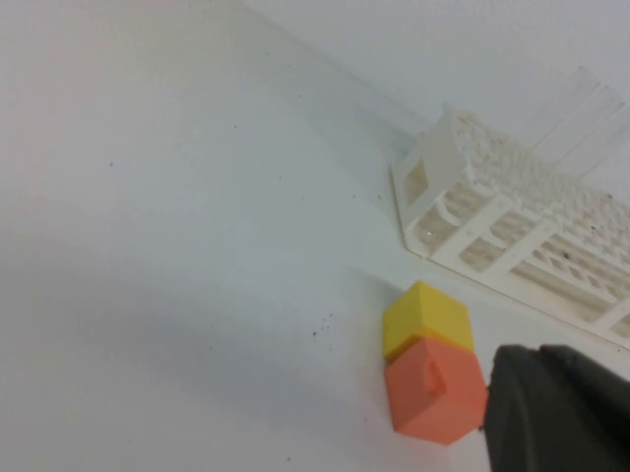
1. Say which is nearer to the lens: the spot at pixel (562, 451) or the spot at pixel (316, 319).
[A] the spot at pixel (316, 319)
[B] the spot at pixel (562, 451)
B
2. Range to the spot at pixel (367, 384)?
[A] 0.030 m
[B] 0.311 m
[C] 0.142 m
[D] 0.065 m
B
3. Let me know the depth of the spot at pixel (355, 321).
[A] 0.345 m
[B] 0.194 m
A
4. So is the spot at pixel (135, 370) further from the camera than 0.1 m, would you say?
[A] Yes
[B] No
A
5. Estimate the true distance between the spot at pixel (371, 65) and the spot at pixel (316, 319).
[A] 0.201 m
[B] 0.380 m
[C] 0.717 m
B
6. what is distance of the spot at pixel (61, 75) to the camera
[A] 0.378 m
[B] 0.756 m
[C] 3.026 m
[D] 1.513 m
A
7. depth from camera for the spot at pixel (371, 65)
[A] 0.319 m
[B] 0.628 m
B
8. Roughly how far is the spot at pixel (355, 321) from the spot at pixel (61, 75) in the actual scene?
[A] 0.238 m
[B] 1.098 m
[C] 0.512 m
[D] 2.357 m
A
